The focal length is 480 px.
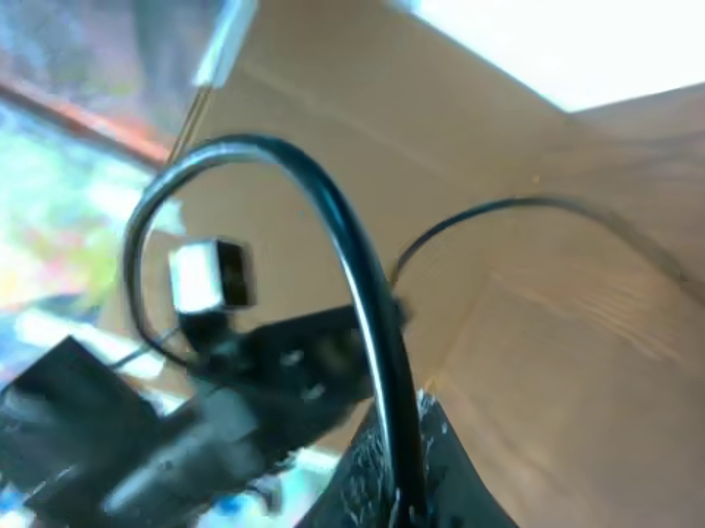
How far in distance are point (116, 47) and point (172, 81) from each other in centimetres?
12.8

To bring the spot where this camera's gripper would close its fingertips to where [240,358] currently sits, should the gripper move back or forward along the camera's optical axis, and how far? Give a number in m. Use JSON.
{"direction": "forward", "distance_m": 0.143}

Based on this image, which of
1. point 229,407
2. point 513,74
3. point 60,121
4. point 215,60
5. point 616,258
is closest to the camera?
point 229,407

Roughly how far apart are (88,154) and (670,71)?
1195 millimetres

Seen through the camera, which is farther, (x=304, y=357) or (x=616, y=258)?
(x=616, y=258)

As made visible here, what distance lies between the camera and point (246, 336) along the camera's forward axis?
0.247 m

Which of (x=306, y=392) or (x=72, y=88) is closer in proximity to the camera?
(x=306, y=392)

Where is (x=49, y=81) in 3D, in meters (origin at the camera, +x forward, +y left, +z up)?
(1.105, 0.666, 0.404)

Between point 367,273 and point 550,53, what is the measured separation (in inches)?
31.54

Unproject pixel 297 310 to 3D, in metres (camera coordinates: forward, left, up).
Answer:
(0.855, 0.095, -0.082)

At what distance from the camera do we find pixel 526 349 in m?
0.688

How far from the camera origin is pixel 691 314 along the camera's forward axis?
1.494ft

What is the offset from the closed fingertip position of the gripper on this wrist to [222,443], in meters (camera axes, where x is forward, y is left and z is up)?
(0.139, 0.070, -0.051)

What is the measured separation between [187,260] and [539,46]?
70.0 cm

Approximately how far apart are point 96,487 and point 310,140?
648mm

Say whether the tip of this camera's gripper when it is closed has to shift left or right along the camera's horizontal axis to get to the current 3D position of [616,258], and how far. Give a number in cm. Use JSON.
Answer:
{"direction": "right", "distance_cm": 33.4}

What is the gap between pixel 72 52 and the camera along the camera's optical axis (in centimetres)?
108.8

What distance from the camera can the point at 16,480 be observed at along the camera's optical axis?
0.255m

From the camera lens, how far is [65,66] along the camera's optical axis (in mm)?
1098

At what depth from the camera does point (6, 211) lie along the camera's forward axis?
1.199 metres

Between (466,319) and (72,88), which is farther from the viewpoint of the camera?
(72,88)

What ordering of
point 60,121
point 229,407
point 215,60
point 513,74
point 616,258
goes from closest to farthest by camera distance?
point 229,407 → point 616,258 → point 215,60 → point 513,74 → point 60,121

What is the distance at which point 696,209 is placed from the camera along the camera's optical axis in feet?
1.640

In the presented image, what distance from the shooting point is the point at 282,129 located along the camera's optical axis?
80.3 centimetres

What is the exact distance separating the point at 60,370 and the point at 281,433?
0.389 feet

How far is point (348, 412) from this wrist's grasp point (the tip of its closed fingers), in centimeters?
15.0

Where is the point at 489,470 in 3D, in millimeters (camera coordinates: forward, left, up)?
(653, -193, -289)
